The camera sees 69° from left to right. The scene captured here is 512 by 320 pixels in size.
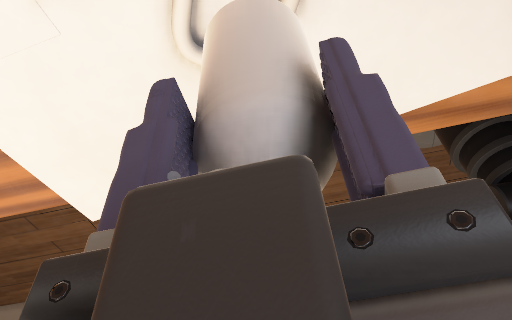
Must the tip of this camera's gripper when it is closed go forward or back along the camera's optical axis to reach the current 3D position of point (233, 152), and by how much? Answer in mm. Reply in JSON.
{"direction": "back", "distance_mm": 27}

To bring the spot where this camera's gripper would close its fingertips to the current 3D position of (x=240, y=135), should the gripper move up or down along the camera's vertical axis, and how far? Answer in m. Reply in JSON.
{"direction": "down", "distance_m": 0.022}

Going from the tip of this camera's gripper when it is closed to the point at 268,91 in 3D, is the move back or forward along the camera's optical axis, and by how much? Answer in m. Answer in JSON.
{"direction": "back", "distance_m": 0.023}

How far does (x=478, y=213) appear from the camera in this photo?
0.066 m

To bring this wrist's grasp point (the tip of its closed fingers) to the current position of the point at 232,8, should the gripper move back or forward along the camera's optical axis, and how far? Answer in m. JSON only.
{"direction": "forward", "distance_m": 0.037}

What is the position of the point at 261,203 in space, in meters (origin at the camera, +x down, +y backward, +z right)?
(0.006, -0.051, 0.001)

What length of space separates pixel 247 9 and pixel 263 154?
96 millimetres

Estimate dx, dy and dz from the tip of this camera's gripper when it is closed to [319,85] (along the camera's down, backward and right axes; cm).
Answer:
(-0.1, -0.1, 2.8)

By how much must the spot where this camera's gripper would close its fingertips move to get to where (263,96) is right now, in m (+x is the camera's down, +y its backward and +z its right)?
(0.008, 0.024, 0.004)

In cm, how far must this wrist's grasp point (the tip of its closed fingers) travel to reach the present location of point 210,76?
1.9

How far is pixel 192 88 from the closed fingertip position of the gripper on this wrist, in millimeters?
224

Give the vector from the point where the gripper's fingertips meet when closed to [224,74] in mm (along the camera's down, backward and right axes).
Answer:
(-4, 6, -11)

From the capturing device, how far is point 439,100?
0.392 m

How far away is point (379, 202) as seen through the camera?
0.073 m

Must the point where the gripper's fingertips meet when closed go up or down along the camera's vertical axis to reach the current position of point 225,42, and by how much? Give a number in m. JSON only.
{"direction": "up", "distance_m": 0.023}

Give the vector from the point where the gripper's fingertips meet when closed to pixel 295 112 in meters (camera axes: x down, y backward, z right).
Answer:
(0.013, 0.025, 0.015)

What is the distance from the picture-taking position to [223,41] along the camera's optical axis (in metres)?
0.171

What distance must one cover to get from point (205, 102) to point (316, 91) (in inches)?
1.74

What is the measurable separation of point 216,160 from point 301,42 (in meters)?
0.080

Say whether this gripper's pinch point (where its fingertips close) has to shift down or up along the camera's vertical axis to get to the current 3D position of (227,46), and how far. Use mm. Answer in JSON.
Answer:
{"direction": "up", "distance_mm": 20}
